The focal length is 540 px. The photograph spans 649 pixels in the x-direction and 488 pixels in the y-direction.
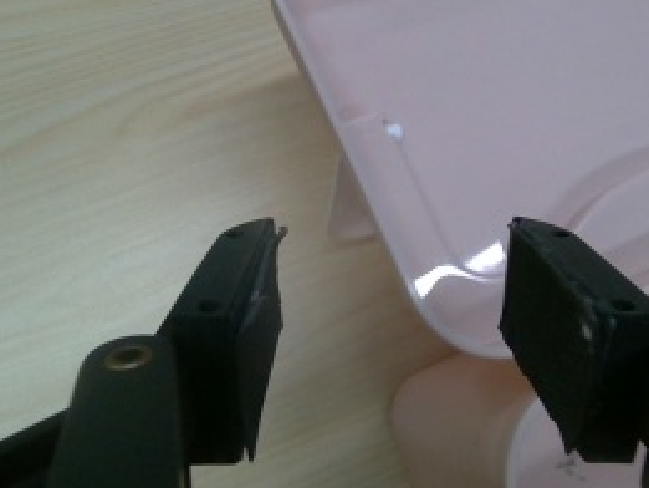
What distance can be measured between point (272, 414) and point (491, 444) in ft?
0.42

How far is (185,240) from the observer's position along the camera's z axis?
0.25 m

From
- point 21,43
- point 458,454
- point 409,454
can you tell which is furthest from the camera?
point 21,43

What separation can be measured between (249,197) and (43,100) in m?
0.10

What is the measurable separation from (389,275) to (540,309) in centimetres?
18.1

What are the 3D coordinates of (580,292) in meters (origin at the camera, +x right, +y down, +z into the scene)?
(0.036, 0.007, 0.076)

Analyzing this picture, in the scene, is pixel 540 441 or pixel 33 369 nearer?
pixel 33 369

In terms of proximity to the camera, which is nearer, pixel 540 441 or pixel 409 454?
pixel 409 454

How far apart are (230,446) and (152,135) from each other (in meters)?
0.21

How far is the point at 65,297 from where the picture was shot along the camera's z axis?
239mm

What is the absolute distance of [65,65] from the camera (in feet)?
0.84

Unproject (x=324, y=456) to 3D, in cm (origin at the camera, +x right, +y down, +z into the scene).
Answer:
(0.0, 9.7, 24.9)

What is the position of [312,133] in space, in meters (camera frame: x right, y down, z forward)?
(-0.006, -0.056, 0.273)

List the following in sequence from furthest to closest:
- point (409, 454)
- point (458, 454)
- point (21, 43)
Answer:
point (21, 43)
point (409, 454)
point (458, 454)

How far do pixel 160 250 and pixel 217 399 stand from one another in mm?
188

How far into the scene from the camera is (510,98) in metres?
0.22

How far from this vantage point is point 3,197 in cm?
24.1

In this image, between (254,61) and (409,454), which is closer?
(409,454)

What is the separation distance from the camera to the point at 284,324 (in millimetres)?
255

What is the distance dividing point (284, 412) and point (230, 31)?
18.9 centimetres

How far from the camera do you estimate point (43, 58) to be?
0.832 ft

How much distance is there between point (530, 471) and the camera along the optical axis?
0.858ft

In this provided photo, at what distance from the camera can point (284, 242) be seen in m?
0.26
